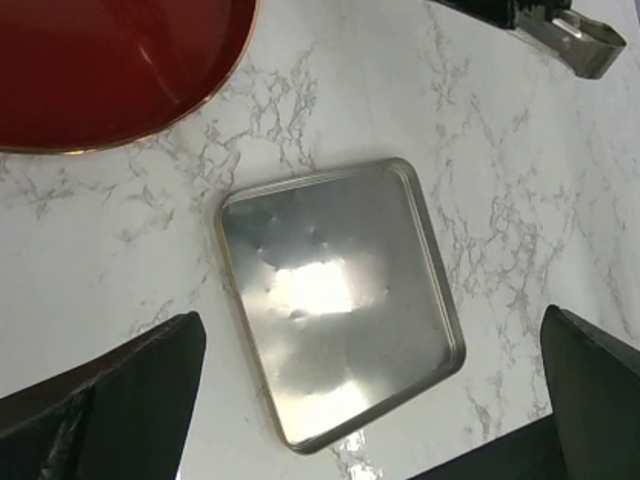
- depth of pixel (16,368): 13.1 inches
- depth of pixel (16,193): 13.6 inches
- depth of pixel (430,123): 21.0 inches
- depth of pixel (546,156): 24.7 inches
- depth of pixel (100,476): 3.9 inches
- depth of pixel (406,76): 20.8 inches
